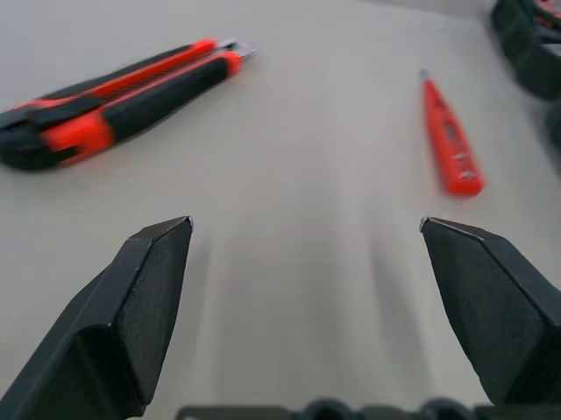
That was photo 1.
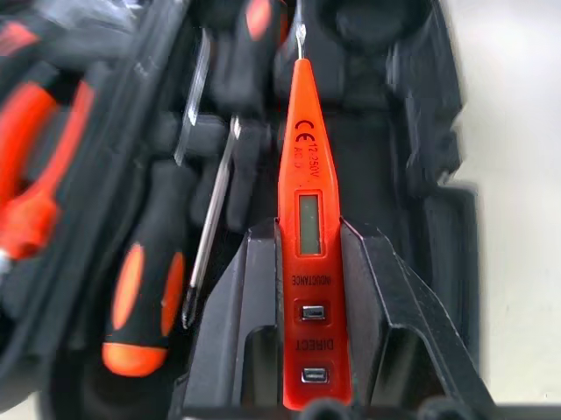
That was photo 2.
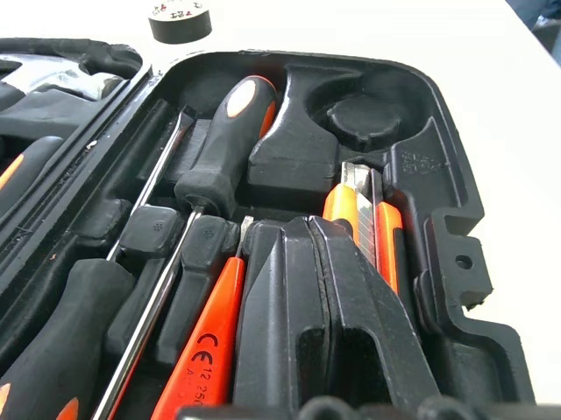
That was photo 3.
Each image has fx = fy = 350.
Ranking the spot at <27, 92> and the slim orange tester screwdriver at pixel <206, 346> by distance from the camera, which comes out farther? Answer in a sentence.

In this photo, of the spot at <27, 92> and the slim orange tester screwdriver at pixel <206, 346>, the more distant one is the spot at <27, 92>.

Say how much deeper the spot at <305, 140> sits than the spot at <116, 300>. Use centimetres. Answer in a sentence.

The spot at <305, 140> is more remote from the camera than the spot at <116, 300> by 4.0 cm.

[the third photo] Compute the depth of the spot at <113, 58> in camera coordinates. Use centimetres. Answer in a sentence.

From where the picture was taken, the spot at <113, 58> is about 20.3 cm away.

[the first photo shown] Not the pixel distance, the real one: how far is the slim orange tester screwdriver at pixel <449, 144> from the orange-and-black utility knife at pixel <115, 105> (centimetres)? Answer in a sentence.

Measured in 3D, the distance from the slim orange tester screwdriver at pixel <449, 144> to the orange-and-black utility knife at pixel <115, 105> is 16.4 cm.

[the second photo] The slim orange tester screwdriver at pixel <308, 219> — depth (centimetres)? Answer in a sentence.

The estimated depth of the slim orange tester screwdriver at pixel <308, 219> from the camera is 9.2 cm.

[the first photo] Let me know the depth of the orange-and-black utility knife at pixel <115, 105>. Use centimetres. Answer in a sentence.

The camera sees the orange-and-black utility knife at pixel <115, 105> at a depth of 15.8 cm.

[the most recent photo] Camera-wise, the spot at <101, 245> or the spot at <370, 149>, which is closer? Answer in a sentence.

In the comparison between the spot at <101, 245> and the spot at <370, 149>, the closer to the camera is the spot at <101, 245>.

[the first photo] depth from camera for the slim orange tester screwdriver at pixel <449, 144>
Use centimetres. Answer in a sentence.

The z-distance from the camera to the slim orange tester screwdriver at pixel <449, 144> is 17.7 cm.

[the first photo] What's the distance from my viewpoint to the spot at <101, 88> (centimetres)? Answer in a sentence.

Seen from the camera, the spot at <101, 88> lies at a depth of 16.4 cm.

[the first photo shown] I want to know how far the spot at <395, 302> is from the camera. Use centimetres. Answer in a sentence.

The depth of the spot at <395, 302> is 13.0 cm.

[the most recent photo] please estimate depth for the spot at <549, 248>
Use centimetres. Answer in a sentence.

The scene depth at the spot at <549, 248> is 13.3 cm.

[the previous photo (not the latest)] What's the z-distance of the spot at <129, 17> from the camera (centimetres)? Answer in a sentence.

Measured from the camera, the spot at <129, 17> is 20.2 cm away.

